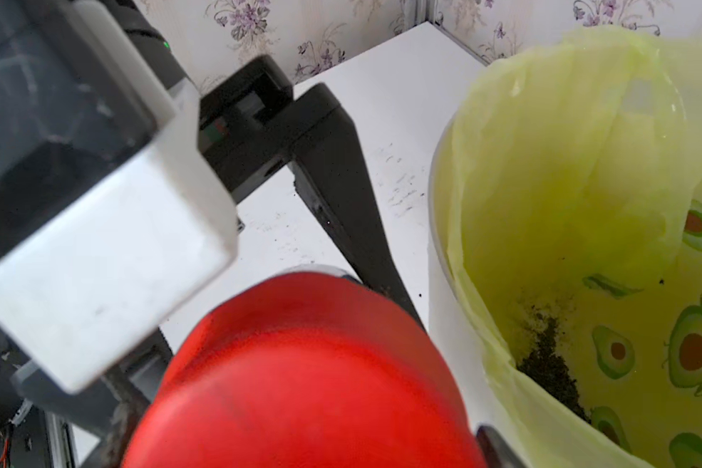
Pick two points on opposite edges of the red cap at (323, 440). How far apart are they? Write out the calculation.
Physical size: about 5.6 cm
Edges: (131, 440), (474, 440)
Size in pixels = 474 - 131 = 343 px
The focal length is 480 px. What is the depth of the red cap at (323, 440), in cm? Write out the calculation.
Depth = focal length * physical size / size in pixels = 480 * 5.6 / 343 = 7.8 cm
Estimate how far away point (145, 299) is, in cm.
6.7
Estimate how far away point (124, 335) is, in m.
0.067
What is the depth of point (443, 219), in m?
0.246
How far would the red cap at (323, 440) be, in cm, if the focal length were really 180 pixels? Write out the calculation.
Depth = focal length * physical size / size in pixels = 180 * 5.6 / 343 = 2.9 cm
